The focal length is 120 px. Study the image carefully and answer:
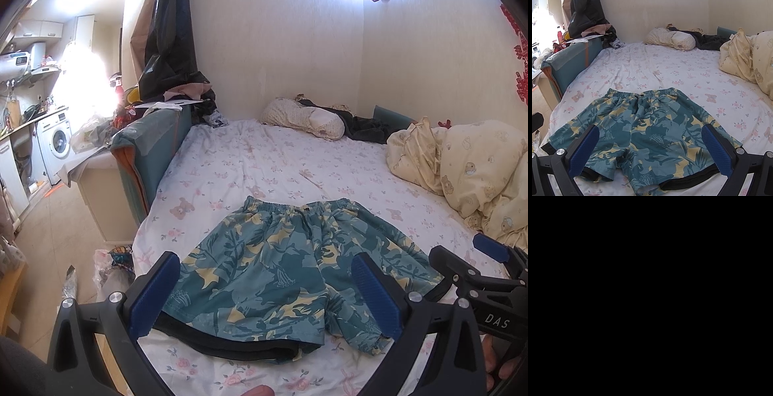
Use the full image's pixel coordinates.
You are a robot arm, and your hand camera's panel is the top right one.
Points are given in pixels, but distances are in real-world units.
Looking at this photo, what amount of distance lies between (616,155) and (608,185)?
0.082 metres

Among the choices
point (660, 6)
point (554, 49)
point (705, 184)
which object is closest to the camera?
point (705, 184)

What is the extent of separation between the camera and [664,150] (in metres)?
0.309

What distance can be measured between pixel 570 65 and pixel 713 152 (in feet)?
2.393

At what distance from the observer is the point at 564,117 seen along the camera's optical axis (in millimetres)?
406

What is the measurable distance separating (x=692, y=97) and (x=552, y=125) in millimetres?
569

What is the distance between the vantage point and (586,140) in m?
0.085

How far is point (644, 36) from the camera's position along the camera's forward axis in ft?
4.806

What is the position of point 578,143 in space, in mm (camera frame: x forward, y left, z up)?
(77, 56, -35)

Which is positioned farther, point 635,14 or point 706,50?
point 635,14

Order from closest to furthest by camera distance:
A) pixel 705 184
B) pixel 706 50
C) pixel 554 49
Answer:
pixel 705 184 < pixel 554 49 < pixel 706 50

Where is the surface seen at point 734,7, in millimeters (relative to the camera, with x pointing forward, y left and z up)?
(837, -900, 958)

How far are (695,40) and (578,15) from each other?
46.05 inches

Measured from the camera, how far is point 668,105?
0.442m

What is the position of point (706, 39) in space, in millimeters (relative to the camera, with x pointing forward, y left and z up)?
(1108, -577, 600)

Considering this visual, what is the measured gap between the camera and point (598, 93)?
533 mm

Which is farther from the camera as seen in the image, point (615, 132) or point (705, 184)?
point (615, 132)

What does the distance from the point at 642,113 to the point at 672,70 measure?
0.372 metres

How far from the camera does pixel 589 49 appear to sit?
32.37 inches

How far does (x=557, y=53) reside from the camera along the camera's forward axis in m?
0.466

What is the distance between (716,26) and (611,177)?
1813 millimetres

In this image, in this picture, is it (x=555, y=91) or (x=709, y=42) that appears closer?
(x=555, y=91)

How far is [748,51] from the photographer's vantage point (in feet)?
1.666
